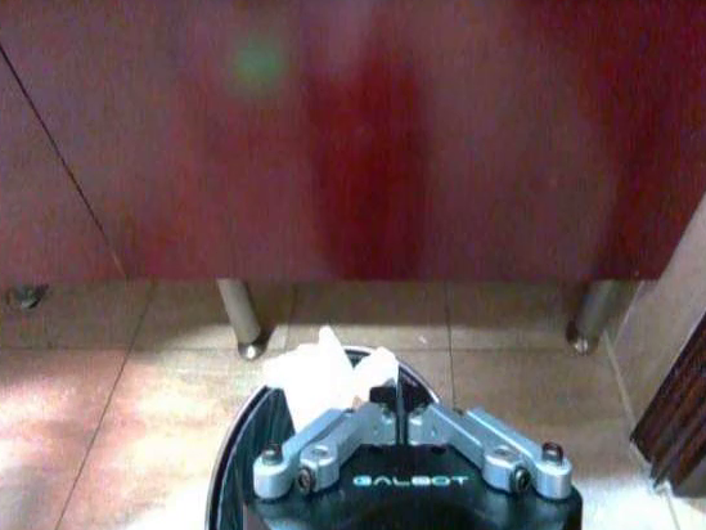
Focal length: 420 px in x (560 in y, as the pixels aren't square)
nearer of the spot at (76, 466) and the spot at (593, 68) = the spot at (593, 68)
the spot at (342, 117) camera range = 0.440 meters
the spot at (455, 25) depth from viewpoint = 0.383 meters
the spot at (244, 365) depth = 0.775 meters
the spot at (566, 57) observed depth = 0.390 meters
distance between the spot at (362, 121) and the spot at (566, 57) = 0.207 meters
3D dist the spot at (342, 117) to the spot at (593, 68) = 0.253 meters
